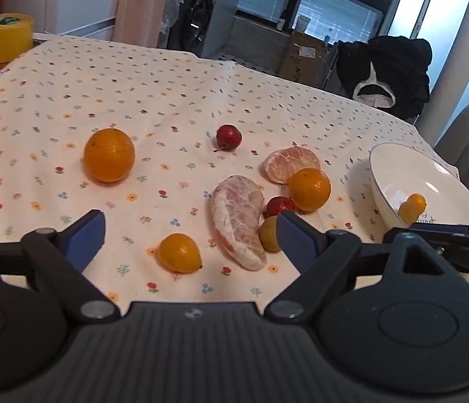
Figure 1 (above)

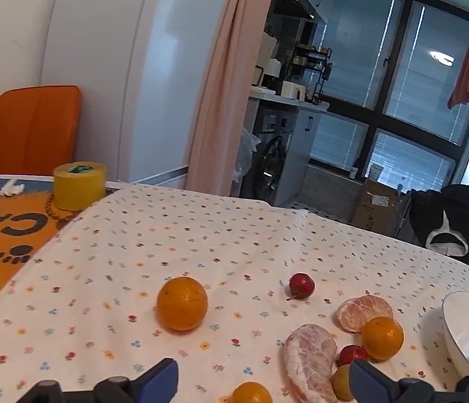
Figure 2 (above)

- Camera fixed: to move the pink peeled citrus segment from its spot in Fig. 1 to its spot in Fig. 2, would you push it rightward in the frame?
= yes
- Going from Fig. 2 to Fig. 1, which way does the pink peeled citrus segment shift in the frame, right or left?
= left
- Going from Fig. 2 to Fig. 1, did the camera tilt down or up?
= down
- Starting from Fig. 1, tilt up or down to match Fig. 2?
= up
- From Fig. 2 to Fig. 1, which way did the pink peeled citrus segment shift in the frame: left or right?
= left
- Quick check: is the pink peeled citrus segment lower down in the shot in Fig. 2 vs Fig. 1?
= yes
